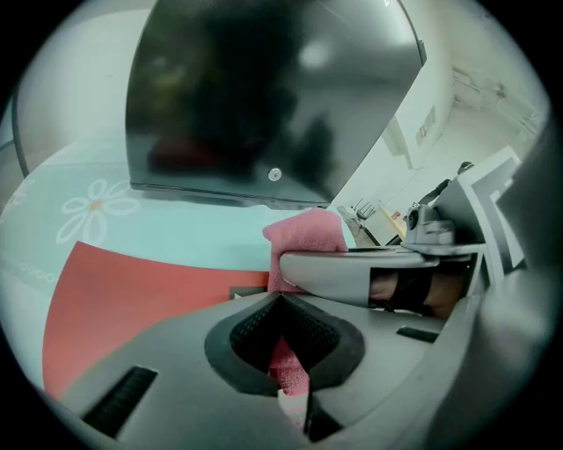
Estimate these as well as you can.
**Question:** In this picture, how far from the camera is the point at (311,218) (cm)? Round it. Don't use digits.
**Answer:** ten centimetres

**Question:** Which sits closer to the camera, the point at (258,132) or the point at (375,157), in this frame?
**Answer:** the point at (258,132)

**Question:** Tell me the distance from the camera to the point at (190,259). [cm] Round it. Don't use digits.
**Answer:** thirteen centimetres

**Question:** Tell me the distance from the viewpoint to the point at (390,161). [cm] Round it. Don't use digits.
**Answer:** one hundred twenty-nine centimetres

